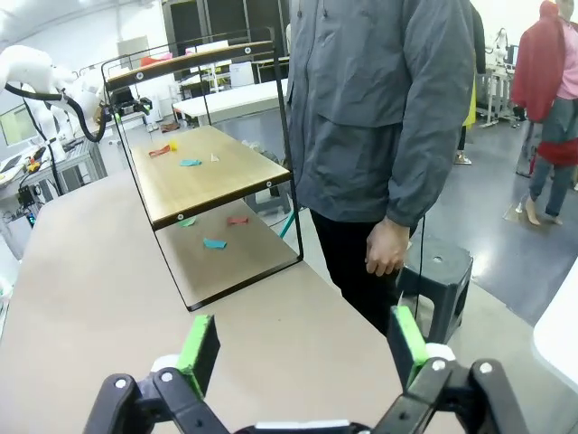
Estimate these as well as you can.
(1) Judging from the image, how far is the grey stool at (433, 271) from the shelf at (208, 172)?
Solution: 35.6 inches
(2) Point (182, 87) is how far from the camera?
Solution: 179.8 inches
(3) Which is further into the scene, the shelf at (208, 172) or the grey stool at (433, 271)?
Solution: The grey stool
(4) Out of point (81, 342) and point (256, 240), which one is the farther away?
Solution: Point (256, 240)
(5) What's the length of the vector from point (256, 240) to point (110, 164)?
Solution: 141.6 inches
(6) Kindly provide the distance between point (81, 342) and point (234, 81).
Solution: 215.5 inches
